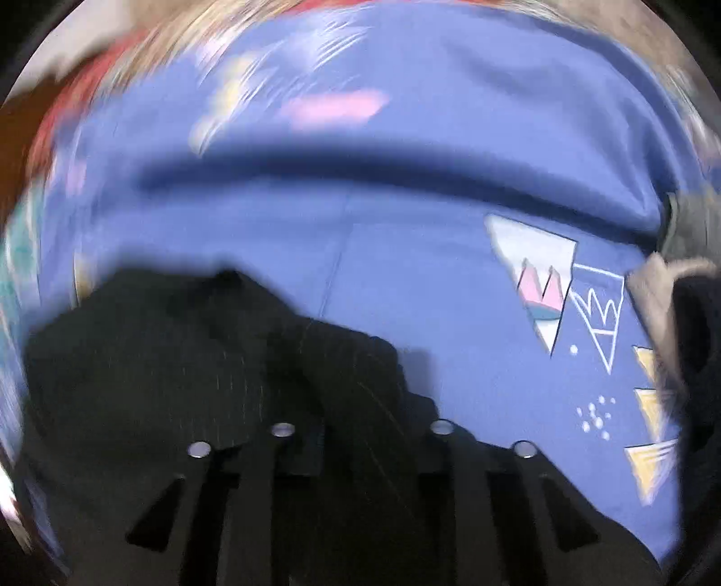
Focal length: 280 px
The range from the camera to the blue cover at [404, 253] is 169 mm.
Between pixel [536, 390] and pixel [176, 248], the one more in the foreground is pixel [536, 390].
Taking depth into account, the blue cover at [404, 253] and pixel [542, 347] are 103 mm apart.
